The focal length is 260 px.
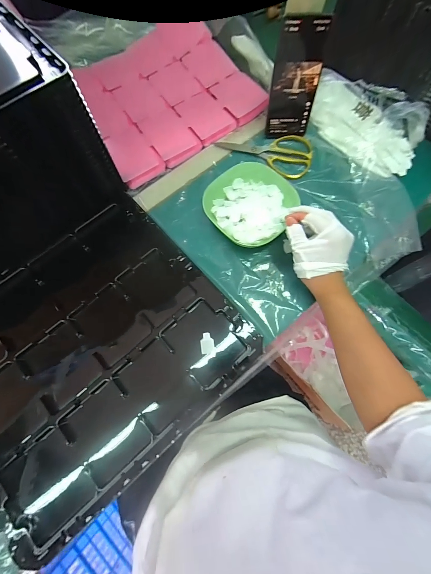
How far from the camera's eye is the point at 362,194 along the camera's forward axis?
0.443 m

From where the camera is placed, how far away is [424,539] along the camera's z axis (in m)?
0.171

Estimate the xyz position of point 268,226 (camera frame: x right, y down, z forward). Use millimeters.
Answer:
(86, -99, 421)

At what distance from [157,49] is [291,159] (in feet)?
1.286

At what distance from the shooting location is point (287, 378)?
1.033 metres

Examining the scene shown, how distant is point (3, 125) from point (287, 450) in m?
0.537

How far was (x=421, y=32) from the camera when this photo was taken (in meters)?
0.412

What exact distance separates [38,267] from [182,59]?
0.517m

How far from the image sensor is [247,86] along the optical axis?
0.517 meters

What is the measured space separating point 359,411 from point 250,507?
0.642 ft

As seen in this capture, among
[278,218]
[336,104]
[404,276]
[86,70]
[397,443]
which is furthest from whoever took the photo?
[404,276]

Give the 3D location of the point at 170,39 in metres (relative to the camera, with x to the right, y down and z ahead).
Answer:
(-0.098, -0.541, 0.562)

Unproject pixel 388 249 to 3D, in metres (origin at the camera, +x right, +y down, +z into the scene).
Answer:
(0.302, -0.066, 0.450)

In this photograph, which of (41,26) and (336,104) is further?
(41,26)

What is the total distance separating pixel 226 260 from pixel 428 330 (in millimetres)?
738

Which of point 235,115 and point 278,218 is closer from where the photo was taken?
point 278,218

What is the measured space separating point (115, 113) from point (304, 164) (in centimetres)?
37.1

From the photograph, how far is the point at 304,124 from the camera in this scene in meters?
0.484

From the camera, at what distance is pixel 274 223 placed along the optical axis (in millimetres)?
422

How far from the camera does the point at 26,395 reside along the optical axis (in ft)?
2.228

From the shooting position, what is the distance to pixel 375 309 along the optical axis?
0.788 m

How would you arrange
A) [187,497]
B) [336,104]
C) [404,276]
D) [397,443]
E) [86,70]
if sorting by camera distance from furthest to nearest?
[404,276]
[86,70]
[336,104]
[187,497]
[397,443]
